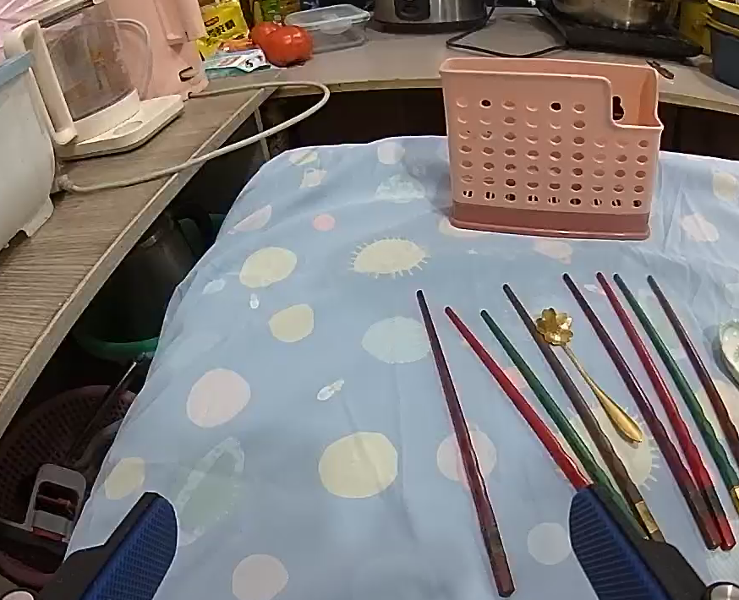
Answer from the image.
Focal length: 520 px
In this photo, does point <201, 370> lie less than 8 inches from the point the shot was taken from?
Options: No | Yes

No

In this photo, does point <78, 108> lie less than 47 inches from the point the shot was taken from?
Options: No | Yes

Yes

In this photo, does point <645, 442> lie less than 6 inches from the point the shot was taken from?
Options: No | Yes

No

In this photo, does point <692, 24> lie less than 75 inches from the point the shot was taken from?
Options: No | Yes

Yes

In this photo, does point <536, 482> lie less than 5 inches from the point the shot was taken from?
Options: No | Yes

No

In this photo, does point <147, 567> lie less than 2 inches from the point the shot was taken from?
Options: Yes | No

No

